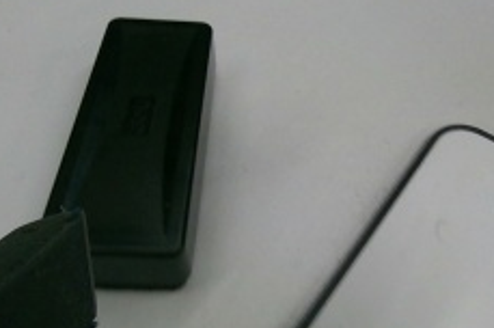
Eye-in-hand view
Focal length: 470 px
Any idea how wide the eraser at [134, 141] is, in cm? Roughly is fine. Just about 5 cm.
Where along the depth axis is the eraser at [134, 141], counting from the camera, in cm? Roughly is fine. About 18 cm.
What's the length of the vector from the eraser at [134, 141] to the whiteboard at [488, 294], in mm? I get 148 mm.
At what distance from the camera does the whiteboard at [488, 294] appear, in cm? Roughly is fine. 18 cm, roughly.
